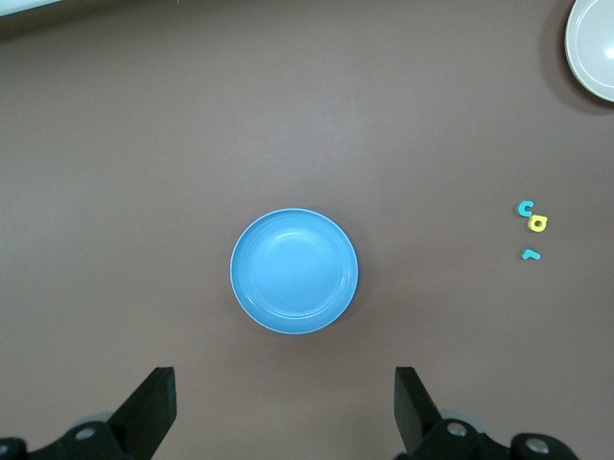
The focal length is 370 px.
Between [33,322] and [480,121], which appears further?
[33,322]

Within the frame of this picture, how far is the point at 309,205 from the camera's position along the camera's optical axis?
586 mm

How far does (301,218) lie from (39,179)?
0.43 m

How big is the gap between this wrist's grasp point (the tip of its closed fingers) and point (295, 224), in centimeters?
42.5

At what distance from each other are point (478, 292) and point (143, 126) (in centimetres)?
59.2

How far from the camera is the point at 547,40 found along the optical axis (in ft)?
1.80

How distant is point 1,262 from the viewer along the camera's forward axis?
0.61 metres

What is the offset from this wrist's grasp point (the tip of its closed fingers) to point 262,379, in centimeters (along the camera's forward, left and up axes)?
(45.3, 6.9, -18.1)

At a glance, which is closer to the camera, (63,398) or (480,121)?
(480,121)

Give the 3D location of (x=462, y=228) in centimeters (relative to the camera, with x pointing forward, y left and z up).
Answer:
(58.1, -24.0, 0.9)

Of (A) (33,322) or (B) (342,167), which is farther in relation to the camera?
(A) (33,322)

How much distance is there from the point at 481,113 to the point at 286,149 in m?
0.30

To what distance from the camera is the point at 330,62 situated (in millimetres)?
563

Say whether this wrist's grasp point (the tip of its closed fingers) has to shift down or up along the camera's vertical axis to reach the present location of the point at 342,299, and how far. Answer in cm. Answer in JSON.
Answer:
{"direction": "down", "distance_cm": 3.9}

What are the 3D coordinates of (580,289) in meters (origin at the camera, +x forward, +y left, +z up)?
(0.585, -0.430, -0.088)

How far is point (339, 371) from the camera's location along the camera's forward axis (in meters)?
0.61

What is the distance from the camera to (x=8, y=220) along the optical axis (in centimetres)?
60.4

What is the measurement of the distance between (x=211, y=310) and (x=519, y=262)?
500 millimetres

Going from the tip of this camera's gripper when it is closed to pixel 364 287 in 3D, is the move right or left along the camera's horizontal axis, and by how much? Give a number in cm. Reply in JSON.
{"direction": "right", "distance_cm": 9.7}

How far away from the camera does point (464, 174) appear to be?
1.880ft

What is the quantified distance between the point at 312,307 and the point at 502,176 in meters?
0.36

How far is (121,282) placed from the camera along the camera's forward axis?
609 mm

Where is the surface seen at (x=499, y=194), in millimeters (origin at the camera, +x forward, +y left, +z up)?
(574, -294, 63)

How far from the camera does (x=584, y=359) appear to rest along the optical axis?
596 mm

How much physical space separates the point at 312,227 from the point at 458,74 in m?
0.32
